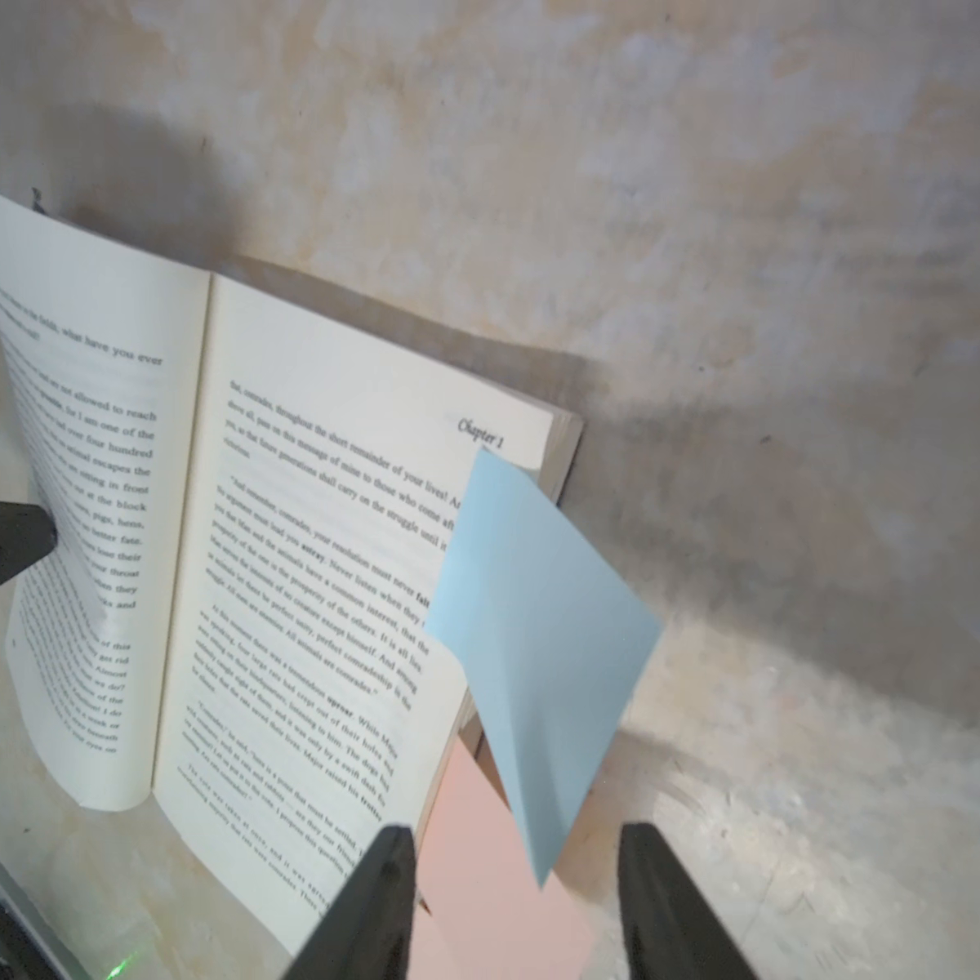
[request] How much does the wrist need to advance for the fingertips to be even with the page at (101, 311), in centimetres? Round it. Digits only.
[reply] 12
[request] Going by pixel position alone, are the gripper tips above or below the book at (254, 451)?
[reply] below
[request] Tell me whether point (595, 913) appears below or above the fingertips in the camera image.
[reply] below
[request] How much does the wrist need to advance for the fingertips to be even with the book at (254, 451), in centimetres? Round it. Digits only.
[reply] 11
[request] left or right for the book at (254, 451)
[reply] left
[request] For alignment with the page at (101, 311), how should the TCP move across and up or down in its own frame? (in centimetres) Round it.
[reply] 13 left, 6 up
